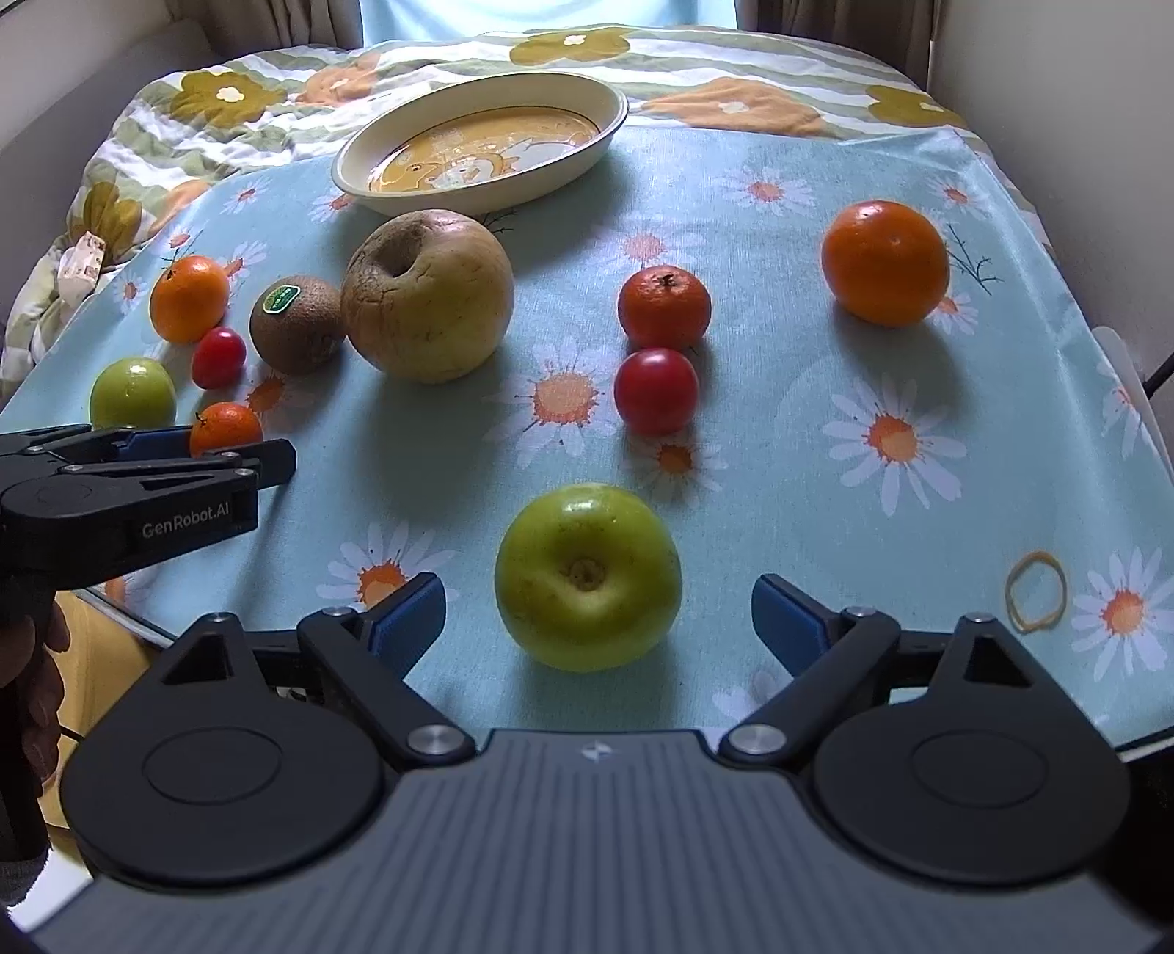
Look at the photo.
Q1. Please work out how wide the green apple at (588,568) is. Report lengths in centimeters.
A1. 4.4 centimeters

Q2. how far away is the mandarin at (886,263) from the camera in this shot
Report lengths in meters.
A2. 0.194 meters

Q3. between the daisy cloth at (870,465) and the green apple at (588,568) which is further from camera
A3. The daisy cloth

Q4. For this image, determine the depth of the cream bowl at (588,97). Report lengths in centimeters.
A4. 33.0 centimeters

